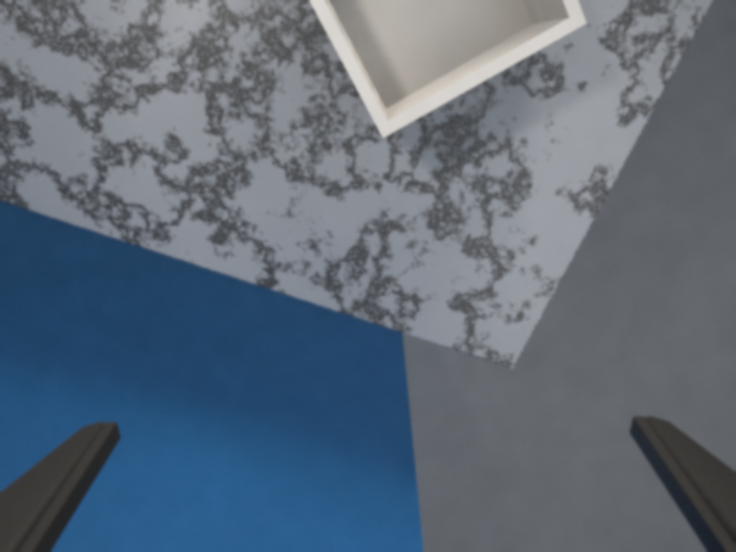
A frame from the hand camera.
> Measure the straight-line distance from the point at (239, 549) to the point at (194, 282). In cm, please.
About 51.6 cm.
> Tell me the distance from the viewpoint to the point at (194, 282). In cm, please.
About 92.4 cm.
> Can you tell how far the point at (493, 493) is from the camera (cm)?
About 162.4 cm.
> What is the distance between the camera and the point at (56, 181) (cm)?
About 42.8 cm.
> From the point at (308, 521), how far is the point at (725, 230) (cm)?
About 123.6 cm.
